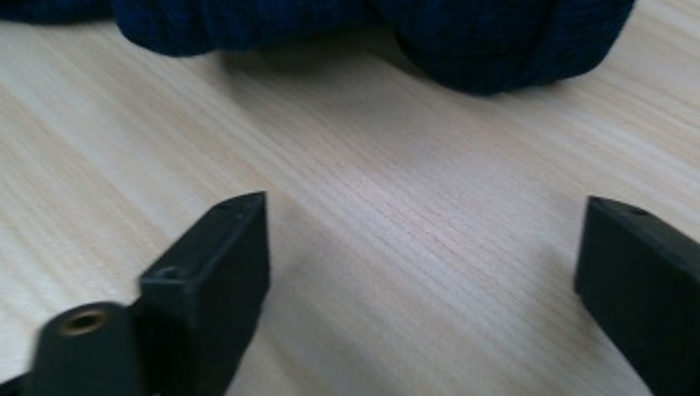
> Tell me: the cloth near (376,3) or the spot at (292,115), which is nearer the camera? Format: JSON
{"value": "cloth near (376,3)"}
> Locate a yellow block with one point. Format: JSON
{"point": null}
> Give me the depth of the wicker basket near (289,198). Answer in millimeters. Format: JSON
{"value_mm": null}
